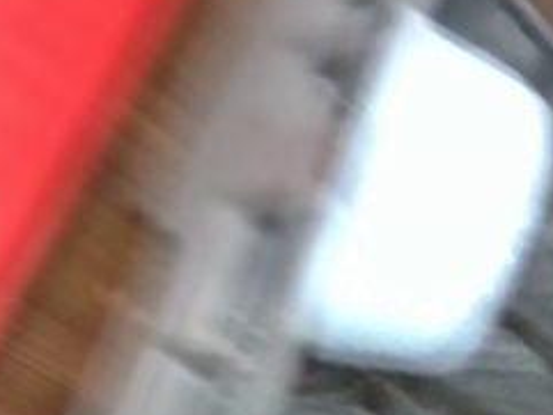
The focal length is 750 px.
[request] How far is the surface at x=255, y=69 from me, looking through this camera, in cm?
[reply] 27.7 centimetres
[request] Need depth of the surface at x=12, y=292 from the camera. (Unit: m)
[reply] 0.250 metres
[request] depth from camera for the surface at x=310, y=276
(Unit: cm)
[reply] 20.6 centimetres
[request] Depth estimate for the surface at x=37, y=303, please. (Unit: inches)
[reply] 10.1 inches
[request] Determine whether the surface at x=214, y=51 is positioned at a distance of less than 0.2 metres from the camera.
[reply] no
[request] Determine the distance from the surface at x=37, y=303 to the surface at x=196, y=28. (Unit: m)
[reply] 0.129 metres
